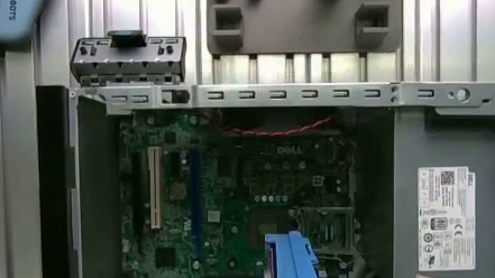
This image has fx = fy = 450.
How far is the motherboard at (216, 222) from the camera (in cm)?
47.5
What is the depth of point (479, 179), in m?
0.326
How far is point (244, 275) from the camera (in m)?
0.474
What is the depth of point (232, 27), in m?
0.453
